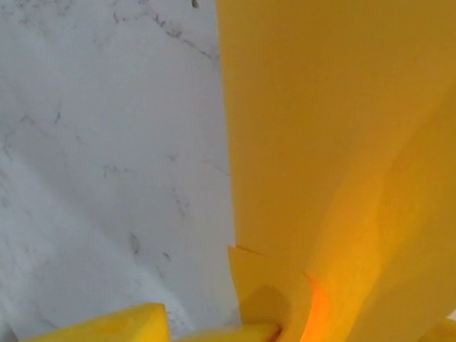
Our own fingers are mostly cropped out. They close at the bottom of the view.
The arm's lateral step to align the jaws with the paper at pixel <433, 56> is 1 inch to the right.
In the end effector frame, the vertical misalignment between the approach axis and the paper at pixel <433, 56> is 2 inches up.
